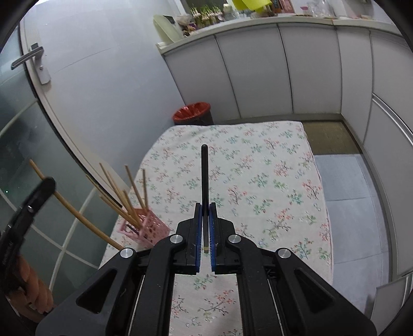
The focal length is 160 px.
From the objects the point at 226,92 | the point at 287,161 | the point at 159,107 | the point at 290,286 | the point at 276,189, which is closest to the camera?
the point at 290,286

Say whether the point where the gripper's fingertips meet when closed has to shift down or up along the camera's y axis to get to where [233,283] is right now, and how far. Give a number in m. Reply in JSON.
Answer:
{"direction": "down", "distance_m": 0.185}

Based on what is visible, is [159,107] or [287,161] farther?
[159,107]

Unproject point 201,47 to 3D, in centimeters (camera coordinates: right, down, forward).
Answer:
(-3.4, -77.5, 80.6)

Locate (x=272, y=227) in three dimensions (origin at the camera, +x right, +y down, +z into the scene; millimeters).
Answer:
(141, 125, 305)

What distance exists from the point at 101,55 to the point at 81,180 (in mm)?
594

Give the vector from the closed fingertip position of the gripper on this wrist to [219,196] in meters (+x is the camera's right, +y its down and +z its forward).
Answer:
(0.034, 0.035, 0.289)

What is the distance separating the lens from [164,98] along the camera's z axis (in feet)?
3.113

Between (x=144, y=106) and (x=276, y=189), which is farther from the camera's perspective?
(x=144, y=106)

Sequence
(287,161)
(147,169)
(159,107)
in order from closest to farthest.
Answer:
1. (287,161)
2. (147,169)
3. (159,107)

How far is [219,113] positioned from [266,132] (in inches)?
27.20

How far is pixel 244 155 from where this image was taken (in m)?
0.493

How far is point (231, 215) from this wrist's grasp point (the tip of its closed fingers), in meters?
0.255

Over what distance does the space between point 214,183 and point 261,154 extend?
0.170 m

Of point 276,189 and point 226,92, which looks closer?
point 276,189

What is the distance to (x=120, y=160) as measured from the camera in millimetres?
658

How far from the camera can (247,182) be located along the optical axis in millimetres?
417

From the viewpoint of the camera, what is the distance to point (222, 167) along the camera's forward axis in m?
0.486

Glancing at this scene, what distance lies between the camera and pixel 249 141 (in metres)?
0.526

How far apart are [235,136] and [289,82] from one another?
2.155 feet

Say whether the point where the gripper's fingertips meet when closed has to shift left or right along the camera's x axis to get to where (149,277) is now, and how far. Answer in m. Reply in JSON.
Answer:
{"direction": "left", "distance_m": 0.023}

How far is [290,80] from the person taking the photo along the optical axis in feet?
2.635

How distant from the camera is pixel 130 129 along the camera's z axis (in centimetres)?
71.4

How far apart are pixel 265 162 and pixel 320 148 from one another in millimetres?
619

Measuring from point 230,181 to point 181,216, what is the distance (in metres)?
0.164

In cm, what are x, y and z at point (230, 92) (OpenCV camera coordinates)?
(16.0, -52.4, 100.0)

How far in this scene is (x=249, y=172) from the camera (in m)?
0.439
